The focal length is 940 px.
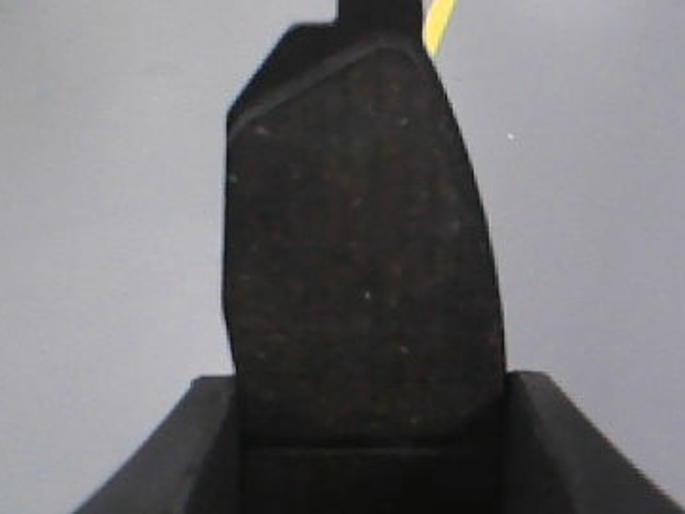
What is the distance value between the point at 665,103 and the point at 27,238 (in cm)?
135.6

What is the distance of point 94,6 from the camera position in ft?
8.316

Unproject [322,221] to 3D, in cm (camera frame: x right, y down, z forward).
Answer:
(-0.3, -0.4, 11.8)

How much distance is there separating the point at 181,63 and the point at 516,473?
2239 millimetres

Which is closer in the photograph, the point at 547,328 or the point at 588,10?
the point at 547,328

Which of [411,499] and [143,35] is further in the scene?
[143,35]

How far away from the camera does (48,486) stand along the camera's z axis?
136.1cm

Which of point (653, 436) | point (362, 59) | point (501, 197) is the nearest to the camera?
point (362, 59)

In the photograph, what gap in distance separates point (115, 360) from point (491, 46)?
1.231 m

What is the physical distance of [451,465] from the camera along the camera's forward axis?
12.3cm

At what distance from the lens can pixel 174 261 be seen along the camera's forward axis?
5.604ft

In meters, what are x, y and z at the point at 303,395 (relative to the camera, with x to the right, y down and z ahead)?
(-0.005, 0.018, 0.122)

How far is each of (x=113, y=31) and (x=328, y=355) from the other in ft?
7.996

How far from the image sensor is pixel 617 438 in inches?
53.98

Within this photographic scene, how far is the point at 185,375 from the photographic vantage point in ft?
4.903

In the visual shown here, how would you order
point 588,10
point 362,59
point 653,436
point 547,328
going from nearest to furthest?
point 362,59 → point 653,436 → point 547,328 → point 588,10

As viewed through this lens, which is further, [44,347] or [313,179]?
[44,347]

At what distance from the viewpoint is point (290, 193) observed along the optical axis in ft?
0.384

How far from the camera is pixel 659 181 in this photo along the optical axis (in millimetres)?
1824

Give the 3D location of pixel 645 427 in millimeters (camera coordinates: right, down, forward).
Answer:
(447, 251, 1390)

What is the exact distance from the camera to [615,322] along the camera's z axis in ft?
5.079

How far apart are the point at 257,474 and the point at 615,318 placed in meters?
1.506
